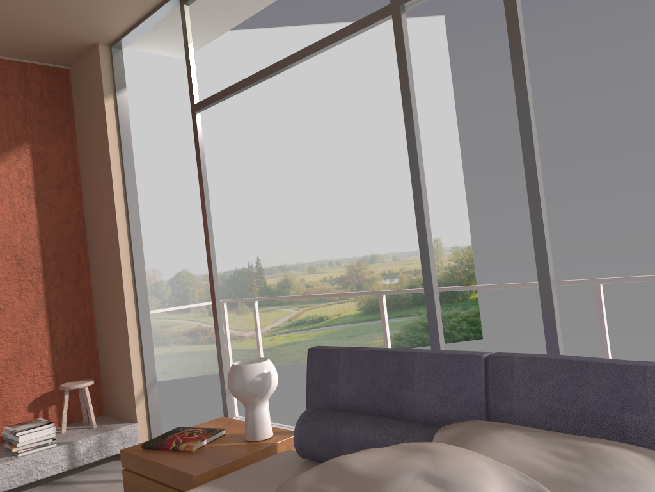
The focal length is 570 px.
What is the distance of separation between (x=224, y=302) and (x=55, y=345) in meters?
1.35

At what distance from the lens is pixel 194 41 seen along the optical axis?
14.8 feet

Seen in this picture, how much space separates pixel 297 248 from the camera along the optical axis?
2135cm

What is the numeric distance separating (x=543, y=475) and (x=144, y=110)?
2168cm

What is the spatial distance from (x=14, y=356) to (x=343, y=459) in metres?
3.55

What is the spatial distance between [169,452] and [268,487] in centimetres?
73

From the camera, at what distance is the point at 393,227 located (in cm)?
2170

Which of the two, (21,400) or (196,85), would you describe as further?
(21,400)

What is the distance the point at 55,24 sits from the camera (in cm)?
394

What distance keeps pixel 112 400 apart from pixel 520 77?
12.8ft

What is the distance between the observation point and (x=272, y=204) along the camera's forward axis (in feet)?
69.9

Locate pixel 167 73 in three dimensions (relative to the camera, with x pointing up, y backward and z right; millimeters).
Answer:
(6423, -21134, -5946)

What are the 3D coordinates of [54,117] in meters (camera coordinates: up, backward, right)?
(1.04, -4.61, -2.21)

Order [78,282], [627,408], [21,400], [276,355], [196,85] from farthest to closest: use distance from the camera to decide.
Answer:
[276,355] → [78,282] → [21,400] → [196,85] → [627,408]

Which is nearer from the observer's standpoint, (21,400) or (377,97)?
(21,400)

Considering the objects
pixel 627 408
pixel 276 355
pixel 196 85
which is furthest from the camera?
pixel 276 355

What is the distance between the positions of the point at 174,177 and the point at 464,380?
2034 cm

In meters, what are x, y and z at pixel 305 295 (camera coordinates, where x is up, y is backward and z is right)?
(-0.36, -4.13, -0.16)

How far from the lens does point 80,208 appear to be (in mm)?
4681

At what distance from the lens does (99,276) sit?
456cm

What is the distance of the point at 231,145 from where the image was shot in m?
21.3

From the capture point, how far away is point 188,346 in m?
20.8

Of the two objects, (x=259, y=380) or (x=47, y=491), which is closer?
(x=259, y=380)
